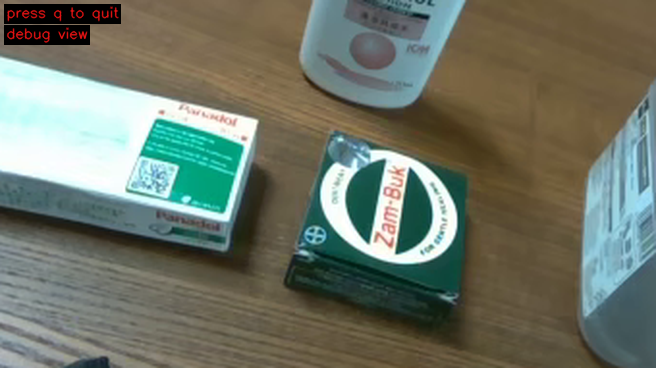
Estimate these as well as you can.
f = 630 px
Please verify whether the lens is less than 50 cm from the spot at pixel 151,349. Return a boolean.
True
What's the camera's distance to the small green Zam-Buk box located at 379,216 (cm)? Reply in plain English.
It's about 23.8 cm away.
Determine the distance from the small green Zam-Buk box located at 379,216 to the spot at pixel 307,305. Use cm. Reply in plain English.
Just about 4.2 cm.
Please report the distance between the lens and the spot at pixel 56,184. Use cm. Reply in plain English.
It's about 21.9 cm away.
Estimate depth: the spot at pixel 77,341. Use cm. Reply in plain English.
Somewhere near 21.6 cm.
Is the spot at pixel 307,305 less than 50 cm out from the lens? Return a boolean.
True
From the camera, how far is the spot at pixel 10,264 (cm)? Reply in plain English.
It's roughly 22.7 cm from the lens.
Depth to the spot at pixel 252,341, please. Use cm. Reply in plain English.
Its depth is about 22.7 cm.
